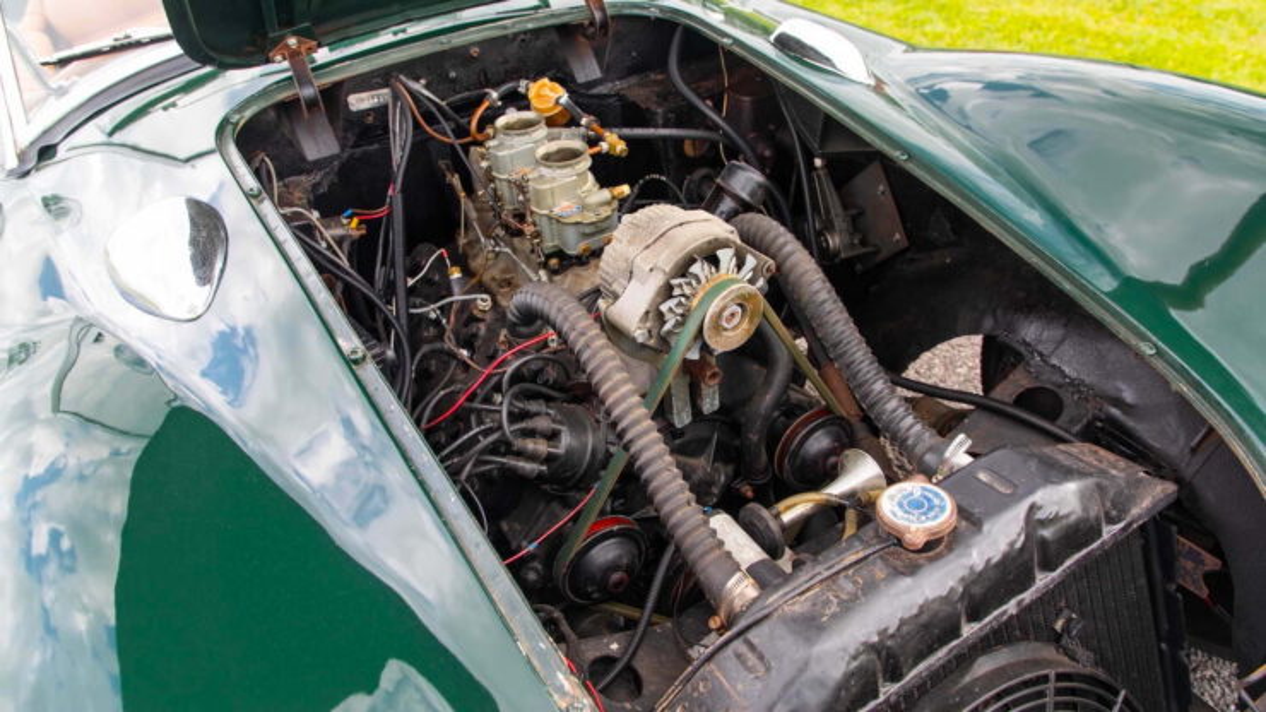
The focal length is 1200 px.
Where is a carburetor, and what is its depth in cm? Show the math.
Pixel: (550, 182)
Opposite edges: (496, 120), (604, 243)
Apparent size = √((604 - 496)² + (243 - 120)²) = 164 px
Real size ≈ 19.7 cm
Depth = focal length · real size / apparent size = 1200 · 19.7 / 164 = 144.1 cm
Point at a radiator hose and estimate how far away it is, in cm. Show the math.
Pixel: (638, 444)
Opposite edges: (539, 283), (741, 608)
Apparent size = √((741 - 539)² + (608 - 283)²) = 383 px
Real size ≈ 35.4 cm
Depth = focal length · real size / apparent size = 1200 · 35.4 / 383 = 110.9 cm
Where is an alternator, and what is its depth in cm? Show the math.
Pixel: (680, 276)
Opposite edges: (601, 266), (763, 290)
Apparent size = √((763 - 601)² + (290 - 266)²) = 164 px
Real size ≈ 16.4 cm
Depth = focal length · real size / apparent size = 1200 · 16.4 / 164 = 120.0 cm
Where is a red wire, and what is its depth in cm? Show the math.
Pixel: (485, 377)
Opposite edges: (423, 428), (553, 332)
Apparent size = √((553 - 423)² + (428 - 332)²) = 162 px
Real size ≈ 17.9 cm
Depth = focal length · real size / apparent size = 1200 · 17.9 / 162 = 132.6 cm
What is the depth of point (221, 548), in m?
0.98
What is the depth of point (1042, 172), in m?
1.22
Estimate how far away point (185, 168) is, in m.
1.30
